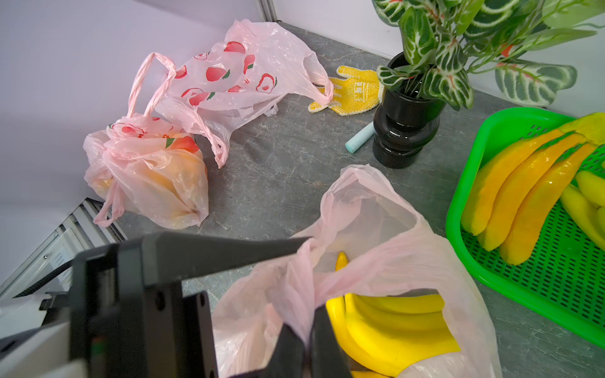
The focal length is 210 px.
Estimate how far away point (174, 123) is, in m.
0.457
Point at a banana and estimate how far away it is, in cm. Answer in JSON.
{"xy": [545, 193], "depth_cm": 32.4}
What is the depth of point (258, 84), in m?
0.537
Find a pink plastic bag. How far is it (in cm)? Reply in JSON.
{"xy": [232, 83], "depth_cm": 55.9}
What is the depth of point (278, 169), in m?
0.473
